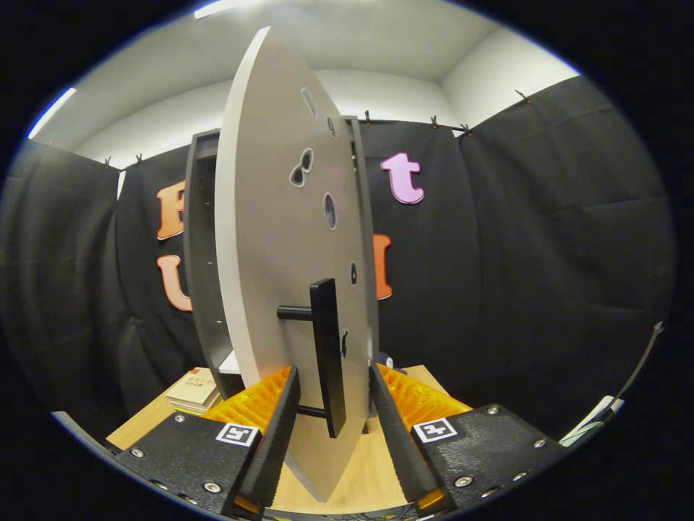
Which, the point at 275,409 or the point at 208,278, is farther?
the point at 208,278

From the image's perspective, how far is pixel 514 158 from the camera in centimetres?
67.1

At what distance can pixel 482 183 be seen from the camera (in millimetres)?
871

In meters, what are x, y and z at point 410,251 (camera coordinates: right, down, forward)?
(0.252, -0.043, 0.921)

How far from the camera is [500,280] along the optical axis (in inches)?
33.61

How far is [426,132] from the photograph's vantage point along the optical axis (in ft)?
2.971

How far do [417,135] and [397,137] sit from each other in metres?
0.097

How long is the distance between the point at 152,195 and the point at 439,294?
1.322 metres

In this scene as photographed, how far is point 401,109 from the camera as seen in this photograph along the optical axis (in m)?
0.972

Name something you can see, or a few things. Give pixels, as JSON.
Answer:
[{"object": "shoe cabinet door", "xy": [280, 239]}, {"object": "wooden table", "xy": [360, 470]}, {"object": "black cloth wall", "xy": [549, 252]}]

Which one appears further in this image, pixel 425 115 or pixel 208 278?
pixel 425 115

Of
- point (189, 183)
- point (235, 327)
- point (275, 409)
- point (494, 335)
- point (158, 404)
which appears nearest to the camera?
point (275, 409)

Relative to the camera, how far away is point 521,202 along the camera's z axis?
27.77 inches

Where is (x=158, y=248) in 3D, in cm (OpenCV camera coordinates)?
(-75.3, -6.6, 73.5)

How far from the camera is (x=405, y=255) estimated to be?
921 mm

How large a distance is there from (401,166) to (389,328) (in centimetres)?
77.1

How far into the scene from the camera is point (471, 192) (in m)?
0.927
